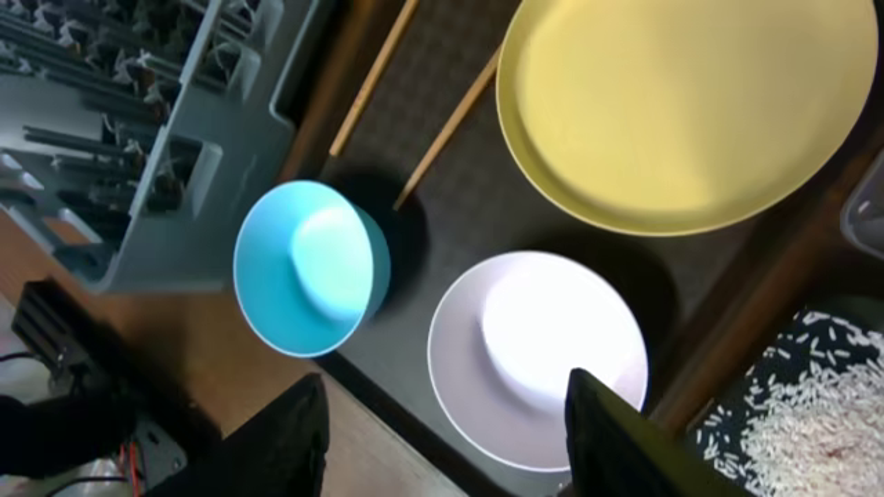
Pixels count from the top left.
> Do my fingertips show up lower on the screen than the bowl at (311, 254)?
Yes.
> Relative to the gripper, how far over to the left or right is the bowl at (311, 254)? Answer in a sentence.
The lateral move that lines the hand up with the bowl at (311, 254) is 10.2 centimeters left.
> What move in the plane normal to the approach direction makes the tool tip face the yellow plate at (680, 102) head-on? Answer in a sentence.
Lining the jaws up with the yellow plate requires a translation of 13.8 centimeters right and 4.0 centimeters up.
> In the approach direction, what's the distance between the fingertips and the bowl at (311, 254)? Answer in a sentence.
The forward distance from the fingertips along the tool axis to the bowl at (311, 254) is 24.7 centimeters.
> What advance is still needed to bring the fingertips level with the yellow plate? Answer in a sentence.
Depth-wise, along the approach, the yellow plate lies in front of the fingers by 19.7 centimeters.
